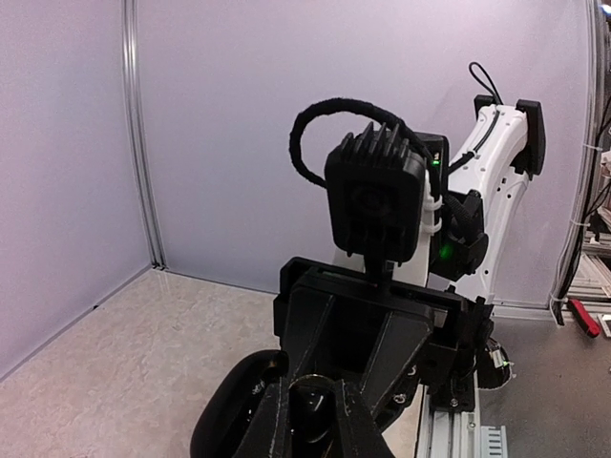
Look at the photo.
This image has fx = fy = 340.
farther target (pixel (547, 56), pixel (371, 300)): pixel (547, 56)
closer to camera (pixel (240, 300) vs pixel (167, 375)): pixel (167, 375)
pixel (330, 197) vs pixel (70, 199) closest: pixel (330, 197)
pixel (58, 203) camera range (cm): 59
